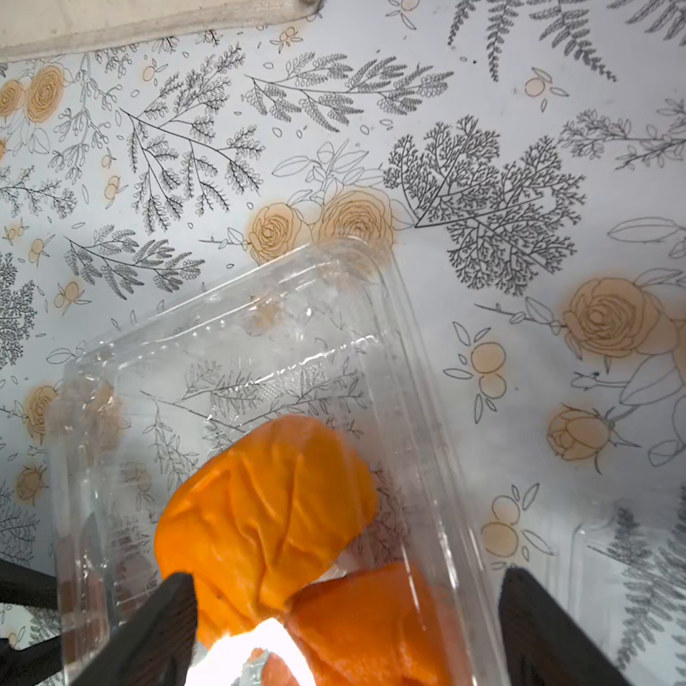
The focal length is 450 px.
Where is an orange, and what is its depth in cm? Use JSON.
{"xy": [263, 519], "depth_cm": 14.4}
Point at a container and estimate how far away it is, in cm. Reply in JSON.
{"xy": [298, 341], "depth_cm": 20.6}
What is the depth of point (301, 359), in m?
0.203
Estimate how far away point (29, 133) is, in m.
0.310
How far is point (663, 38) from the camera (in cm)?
16.4
